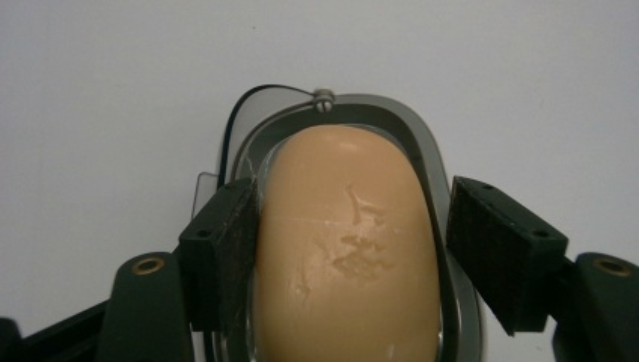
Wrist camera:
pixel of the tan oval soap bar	(x=347, y=249)
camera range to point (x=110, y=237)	15.3 centimetres
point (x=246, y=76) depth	21.3 centimetres
